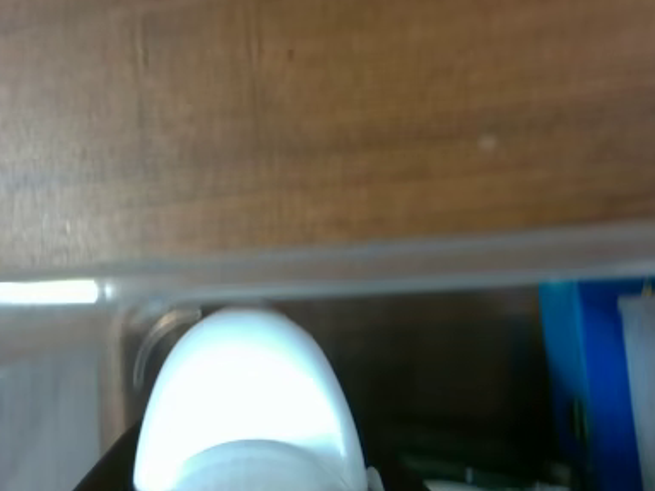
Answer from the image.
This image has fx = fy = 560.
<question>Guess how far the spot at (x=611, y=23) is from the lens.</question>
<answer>0.167 meters</answer>
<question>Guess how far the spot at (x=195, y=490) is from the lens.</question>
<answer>0.068 meters</answer>
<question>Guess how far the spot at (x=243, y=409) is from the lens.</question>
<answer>0.080 meters</answer>
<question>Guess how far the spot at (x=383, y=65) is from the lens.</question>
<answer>0.168 meters</answer>
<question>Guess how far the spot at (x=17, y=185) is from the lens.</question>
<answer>0.168 meters</answer>
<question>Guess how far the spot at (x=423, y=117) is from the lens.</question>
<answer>0.167 meters</answer>
